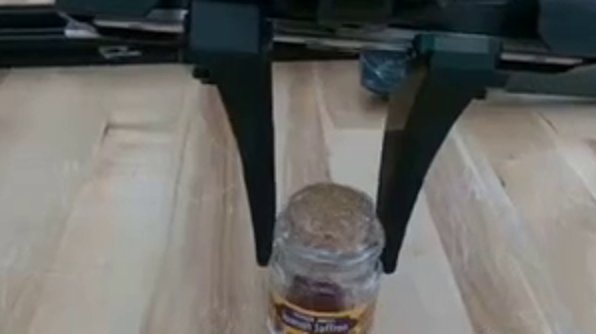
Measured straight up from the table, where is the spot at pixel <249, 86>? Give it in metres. Its height is 0.102 m.
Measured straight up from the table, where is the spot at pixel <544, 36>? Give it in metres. It's 0.116 m up.
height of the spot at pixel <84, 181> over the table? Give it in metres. It's 0.000 m up.
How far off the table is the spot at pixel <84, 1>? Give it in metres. It's 0.128 m up.
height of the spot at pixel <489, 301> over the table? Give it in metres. It's 0.000 m up.
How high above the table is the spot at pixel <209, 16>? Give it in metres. Its height is 0.121 m.
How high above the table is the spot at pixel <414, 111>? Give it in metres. Its height is 0.092 m.
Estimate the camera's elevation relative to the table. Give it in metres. It's 0.190 m up.
